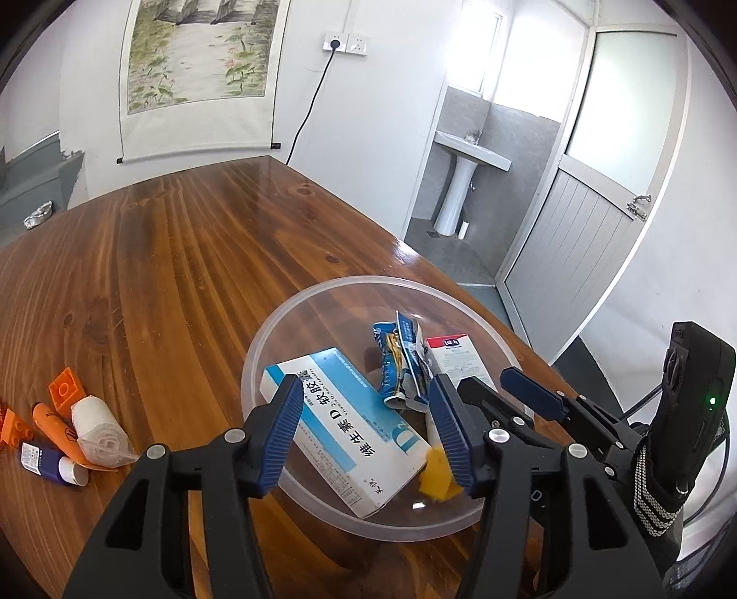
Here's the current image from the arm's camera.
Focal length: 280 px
The vector from the surface at (391, 215) to the surface at (462, 380) has a length of 123 cm.
Measured from the camera, the surface at (194, 264) is 29 cm away.
Measured point to point, the surface at (194, 264) and the surface at (594, 215) are 138 cm apart.
The depth at the surface at (552, 114) is 111 cm.
The actual distance between the surface at (552, 114) and the surface at (365, 339) is close to 183 cm.
The depth at the surface at (417, 293) is 28 cm.
The depth at the surface at (462, 380) is 16 cm.
